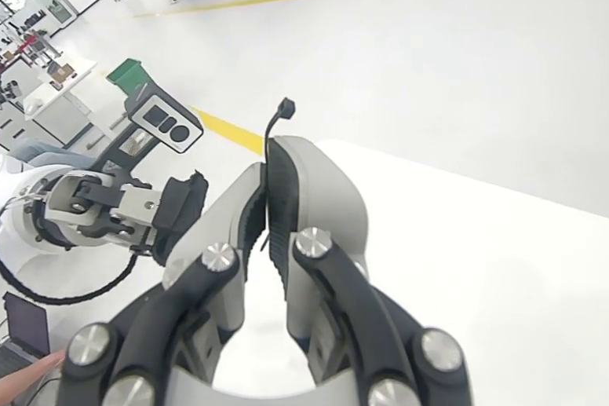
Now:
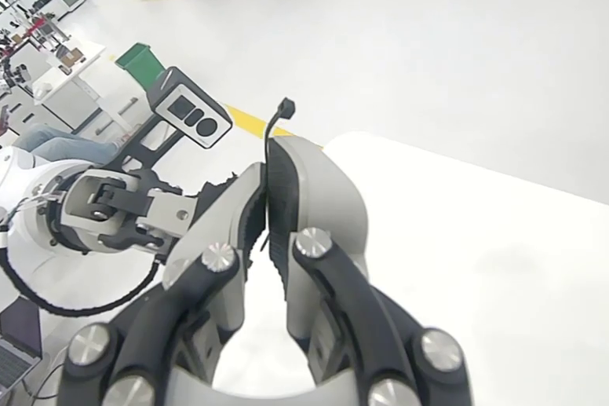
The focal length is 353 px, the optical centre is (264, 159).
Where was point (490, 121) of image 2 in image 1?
[468, 129]
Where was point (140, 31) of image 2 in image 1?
[132, 47]
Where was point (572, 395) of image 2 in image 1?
[513, 369]
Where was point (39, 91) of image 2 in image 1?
[30, 107]
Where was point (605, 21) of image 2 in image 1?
[573, 34]
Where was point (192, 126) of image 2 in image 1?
[166, 133]
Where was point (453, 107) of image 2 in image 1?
[434, 117]
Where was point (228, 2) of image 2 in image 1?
[218, 18]
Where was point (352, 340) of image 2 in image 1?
on the gripper
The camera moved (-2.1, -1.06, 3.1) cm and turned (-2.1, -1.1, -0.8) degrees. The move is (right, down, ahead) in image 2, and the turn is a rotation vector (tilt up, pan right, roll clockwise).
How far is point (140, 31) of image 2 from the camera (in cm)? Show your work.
In image 1: (132, 47)
Lens distortion: small
Corrected for the turn = (132, 47) rotated by (2.1, 1.1, 0.8) degrees = (140, 32)
Disparity in y = 32 - 31 = 1 px, too small to triangulate
Estimated depth ≈ 452.3 cm
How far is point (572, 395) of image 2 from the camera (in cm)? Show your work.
In image 1: (513, 369)
Lens distortion: small
Corrected for the turn = (513, 369) rotated by (2.1, 1.1, 0.8) degrees = (515, 358)
Disparity in x = 515 - 572 = -57 px
Pixels from centre = 515 - 264 = 251 px
Depth = (focal length · move right - pixels from centre · move ahead) / disparity = (353 · (-2.1) - 251 · 3.1) / (-57) = (-741.3 - 778.1) / (-57) = -1519.4 / (-57) = 26.7 cm
